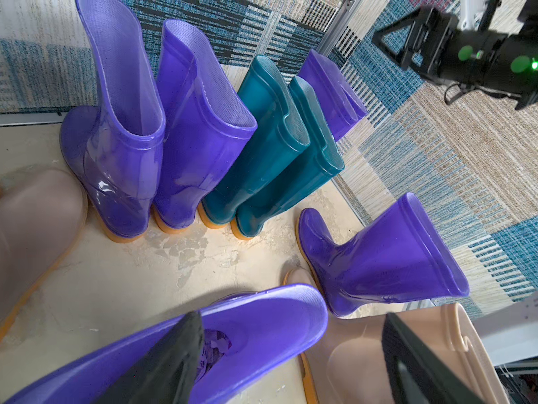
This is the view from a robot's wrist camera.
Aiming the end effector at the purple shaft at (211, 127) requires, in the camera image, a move up.
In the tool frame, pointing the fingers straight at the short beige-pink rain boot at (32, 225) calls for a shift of 31.5cm to the left and 6.4cm down.
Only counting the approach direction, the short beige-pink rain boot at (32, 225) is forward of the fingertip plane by 16.5cm.
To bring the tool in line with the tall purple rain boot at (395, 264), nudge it right.
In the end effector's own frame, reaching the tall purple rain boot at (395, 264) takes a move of 16.5cm to the right, 16.9cm down and 21.7cm forward.
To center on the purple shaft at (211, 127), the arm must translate left.
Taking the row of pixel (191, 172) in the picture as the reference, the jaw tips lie below it.
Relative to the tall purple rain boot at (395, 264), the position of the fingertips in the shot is lower.
